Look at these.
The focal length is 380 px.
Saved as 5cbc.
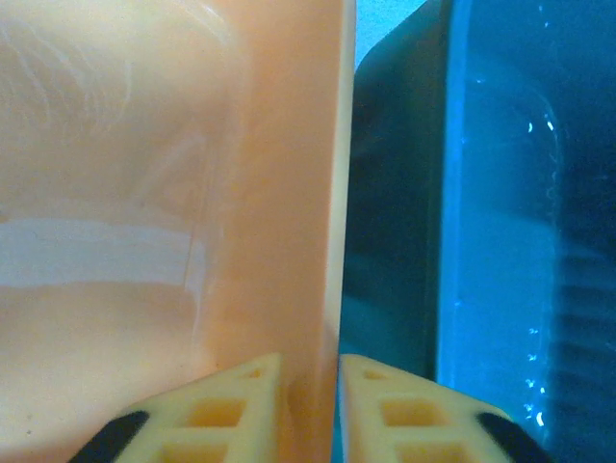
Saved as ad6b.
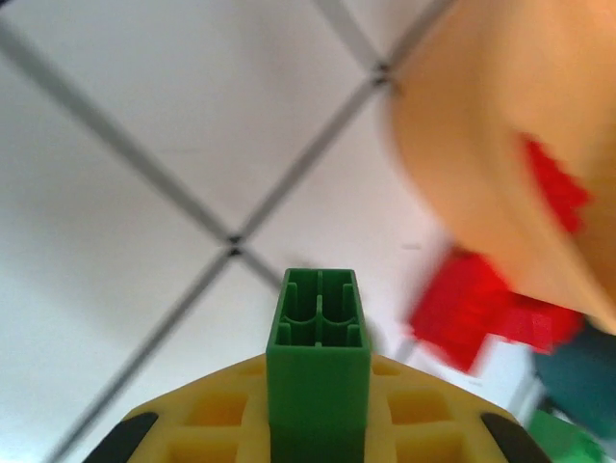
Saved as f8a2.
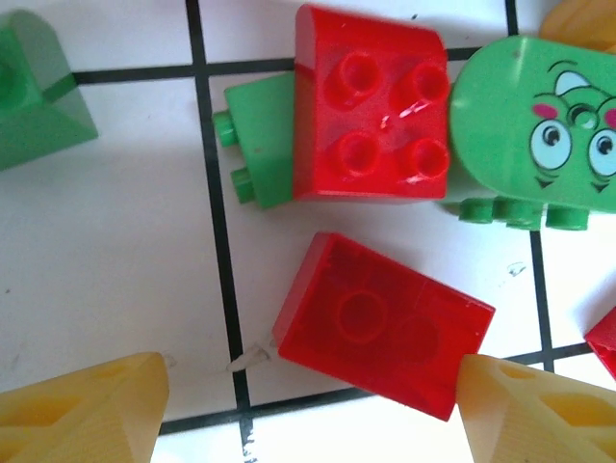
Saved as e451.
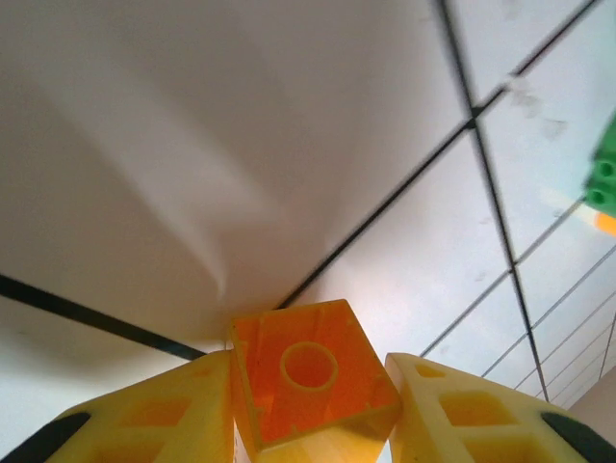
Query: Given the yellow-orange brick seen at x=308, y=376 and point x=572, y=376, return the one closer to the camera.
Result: In the comparison between the yellow-orange brick seen at x=308, y=376 and point x=572, y=376, the closer to the camera is the yellow-orange brick seen at x=308, y=376.
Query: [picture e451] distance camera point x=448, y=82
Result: Measured from the camera, point x=448, y=82 is 94 mm away.
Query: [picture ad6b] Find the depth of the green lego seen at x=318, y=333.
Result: The green lego seen at x=318, y=333 has a depth from the camera of 70 mm.
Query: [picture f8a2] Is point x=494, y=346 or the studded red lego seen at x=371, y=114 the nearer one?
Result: Of point x=494, y=346 and the studded red lego seen at x=371, y=114, the camera is closer to the studded red lego seen at x=371, y=114.
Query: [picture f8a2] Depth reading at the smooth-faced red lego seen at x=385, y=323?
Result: From the lens, the smooth-faced red lego seen at x=385, y=323 is about 94 mm away.
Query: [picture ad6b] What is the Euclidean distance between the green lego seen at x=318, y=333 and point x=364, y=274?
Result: A straight line from the green lego seen at x=318, y=333 to point x=364, y=274 would be 103 mm long.
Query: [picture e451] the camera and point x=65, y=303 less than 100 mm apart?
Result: Yep
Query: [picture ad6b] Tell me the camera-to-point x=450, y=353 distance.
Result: Along the camera's viewing axis, point x=450, y=353 is 169 mm out.
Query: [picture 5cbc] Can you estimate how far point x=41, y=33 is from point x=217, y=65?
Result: The estimated distance from point x=41, y=33 to point x=217, y=65 is 61 mm.
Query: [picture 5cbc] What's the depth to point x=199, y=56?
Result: The range from the camera to point x=199, y=56 is 158 mm.
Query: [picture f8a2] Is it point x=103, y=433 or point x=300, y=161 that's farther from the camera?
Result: Of point x=103, y=433 and point x=300, y=161, the one farther from the camera is point x=300, y=161.
